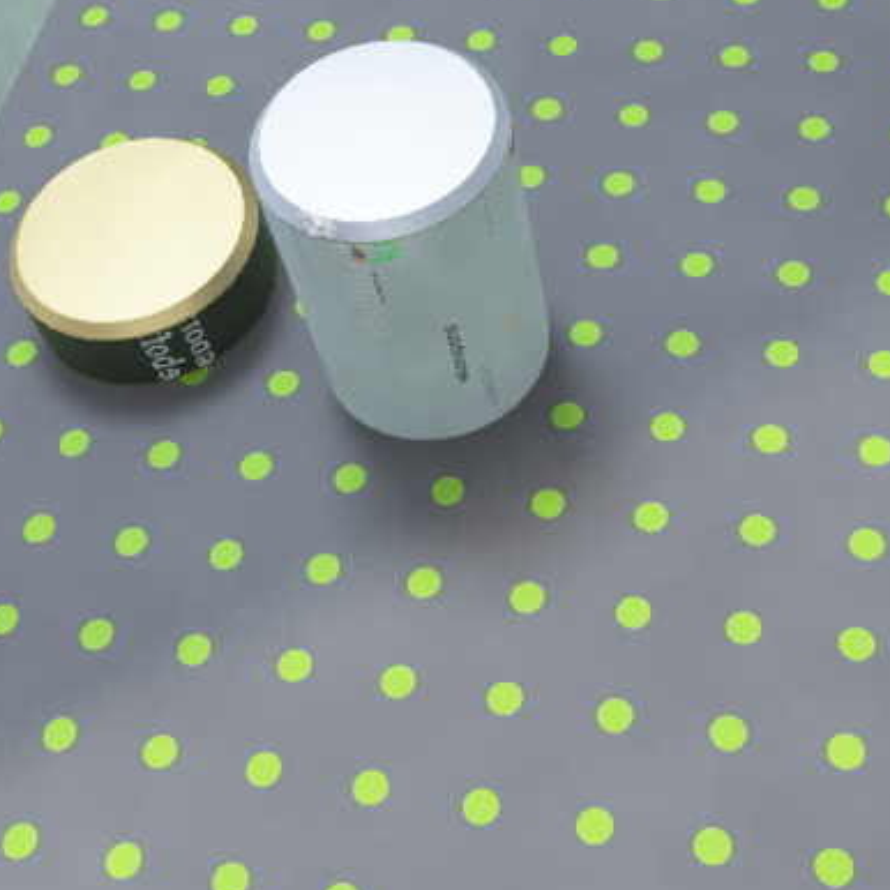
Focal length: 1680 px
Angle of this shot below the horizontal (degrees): 58°
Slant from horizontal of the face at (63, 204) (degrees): 0°
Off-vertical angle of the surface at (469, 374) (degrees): 0°
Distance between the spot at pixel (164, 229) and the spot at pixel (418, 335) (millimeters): 117 mm
